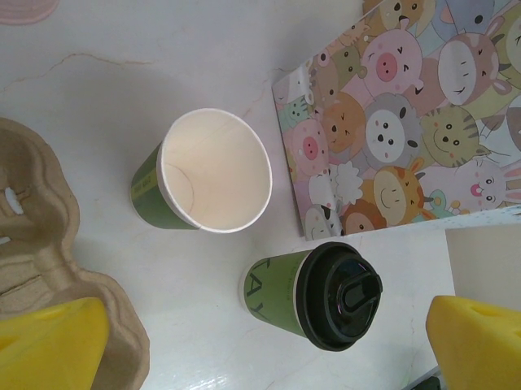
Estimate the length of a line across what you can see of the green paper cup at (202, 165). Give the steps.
True size ≈ 8.3 cm
Endpoints: (198, 228), (207, 109)
Size in the image = √((207 - 198)² + (228 - 109)²) = 119 px
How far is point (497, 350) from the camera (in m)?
0.07
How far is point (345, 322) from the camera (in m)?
0.25
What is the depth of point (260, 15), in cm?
43.5
